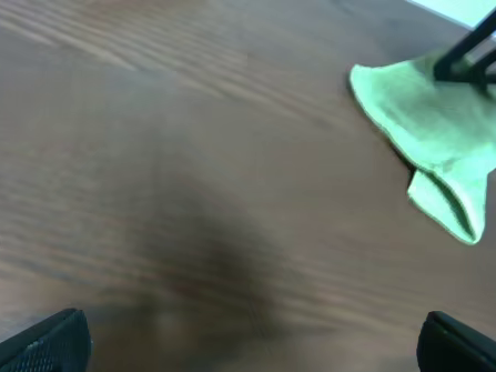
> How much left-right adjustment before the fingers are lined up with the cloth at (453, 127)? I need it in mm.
Right by 231 millimeters
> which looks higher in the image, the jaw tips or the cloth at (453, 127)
The cloth at (453, 127)
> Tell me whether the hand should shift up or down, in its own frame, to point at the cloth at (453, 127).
Down
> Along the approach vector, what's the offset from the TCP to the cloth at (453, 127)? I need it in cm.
Approx. 33.2 centimeters
